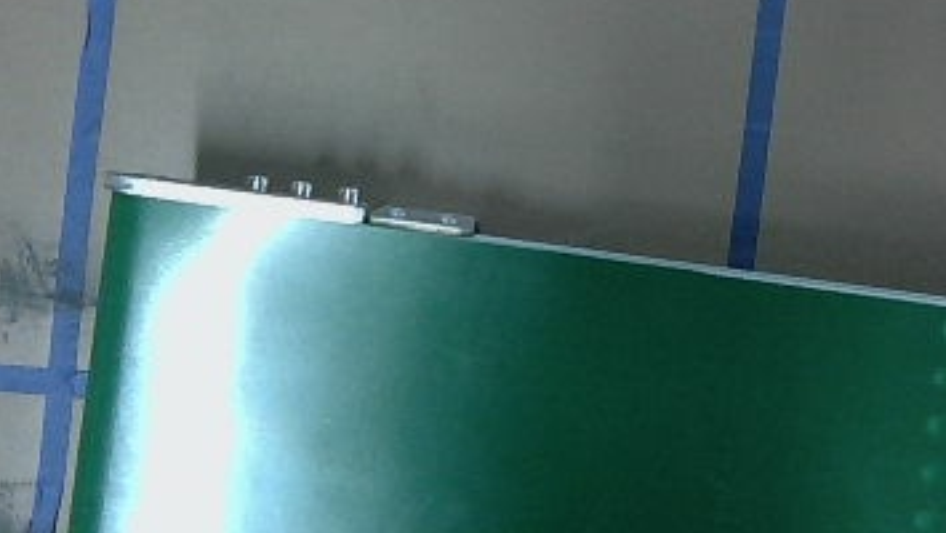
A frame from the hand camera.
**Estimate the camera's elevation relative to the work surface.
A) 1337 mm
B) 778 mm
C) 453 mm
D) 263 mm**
C)

